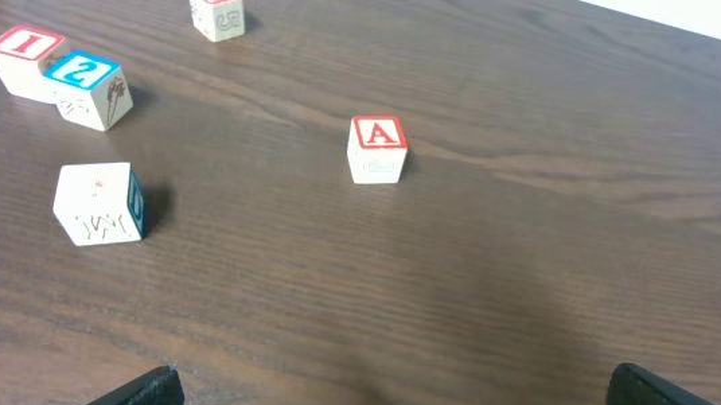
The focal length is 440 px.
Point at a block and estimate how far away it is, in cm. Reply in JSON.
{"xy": [98, 207], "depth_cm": 20.3}
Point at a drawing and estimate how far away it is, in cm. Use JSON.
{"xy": [116, 86], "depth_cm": 26.0}
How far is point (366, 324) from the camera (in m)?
0.222
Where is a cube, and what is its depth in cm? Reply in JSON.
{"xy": [86, 78], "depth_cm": 24.6}
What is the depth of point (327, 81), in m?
0.334
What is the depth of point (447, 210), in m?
0.278
